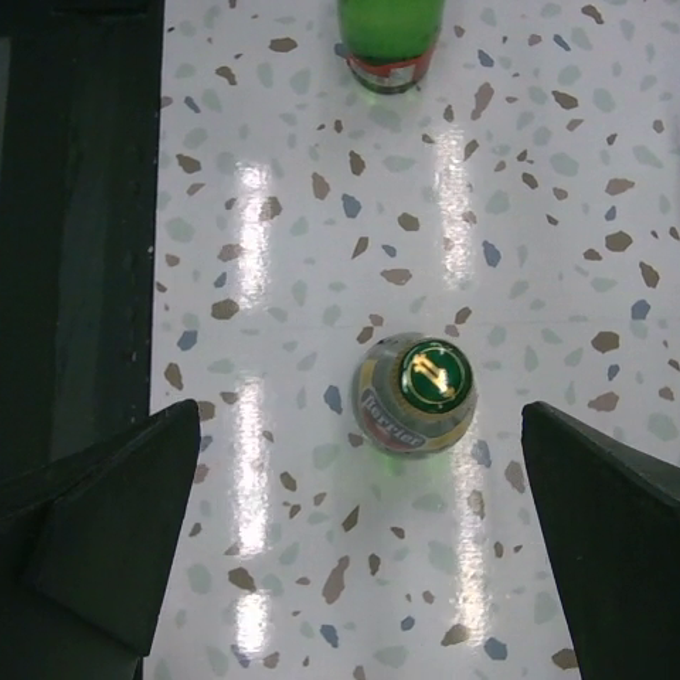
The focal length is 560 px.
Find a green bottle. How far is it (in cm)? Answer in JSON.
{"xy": [388, 36], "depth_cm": 34.0}
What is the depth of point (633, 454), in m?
0.104
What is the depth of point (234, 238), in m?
0.389
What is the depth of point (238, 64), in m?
0.409
